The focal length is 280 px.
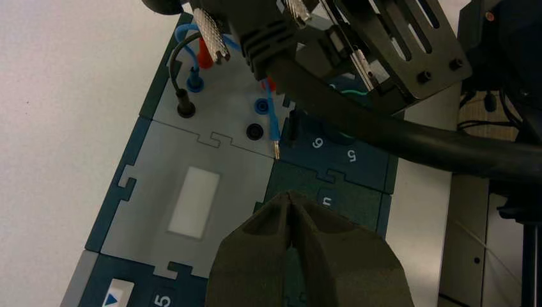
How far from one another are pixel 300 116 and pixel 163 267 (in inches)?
6.10

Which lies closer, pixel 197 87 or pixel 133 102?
pixel 197 87

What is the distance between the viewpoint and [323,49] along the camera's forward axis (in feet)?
0.465

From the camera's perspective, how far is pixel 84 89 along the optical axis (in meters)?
0.282

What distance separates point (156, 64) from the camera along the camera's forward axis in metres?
0.304

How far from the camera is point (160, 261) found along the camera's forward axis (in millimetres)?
190

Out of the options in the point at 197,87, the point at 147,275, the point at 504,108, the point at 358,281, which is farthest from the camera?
the point at 504,108

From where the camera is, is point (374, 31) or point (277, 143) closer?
point (374, 31)

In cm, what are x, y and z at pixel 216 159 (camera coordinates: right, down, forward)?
(-4.1, 0.4, 21.2)

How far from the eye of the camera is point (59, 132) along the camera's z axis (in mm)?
270

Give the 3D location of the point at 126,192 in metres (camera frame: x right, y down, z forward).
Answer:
(-0.101, 0.027, 0.194)

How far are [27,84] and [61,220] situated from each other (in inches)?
5.52

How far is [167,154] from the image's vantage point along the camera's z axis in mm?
205

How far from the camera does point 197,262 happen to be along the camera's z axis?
196 millimetres

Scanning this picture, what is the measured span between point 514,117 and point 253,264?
359 mm

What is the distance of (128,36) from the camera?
303mm

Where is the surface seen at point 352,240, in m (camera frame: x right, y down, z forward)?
(0.024, 0.026, 0.082)

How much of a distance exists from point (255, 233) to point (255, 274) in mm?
19

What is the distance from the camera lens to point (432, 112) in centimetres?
37.3

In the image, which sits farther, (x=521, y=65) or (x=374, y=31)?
(x=521, y=65)

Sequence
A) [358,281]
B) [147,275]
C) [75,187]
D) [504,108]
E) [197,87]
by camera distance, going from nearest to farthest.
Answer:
[358,281] → [147,275] → [197,87] → [75,187] → [504,108]

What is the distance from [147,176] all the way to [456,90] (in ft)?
1.363

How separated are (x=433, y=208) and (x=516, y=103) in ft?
0.475
